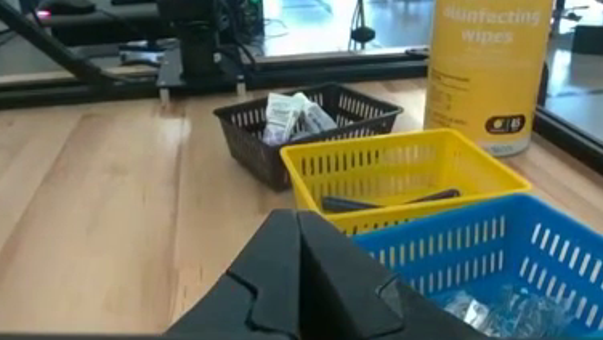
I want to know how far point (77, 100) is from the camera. 0.701 meters
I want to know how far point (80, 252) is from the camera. 0.394 meters
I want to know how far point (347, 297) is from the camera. 0.070 meters
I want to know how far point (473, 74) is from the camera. 0.503 meters
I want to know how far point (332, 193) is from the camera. 0.445 meters
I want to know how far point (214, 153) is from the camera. 0.554 meters
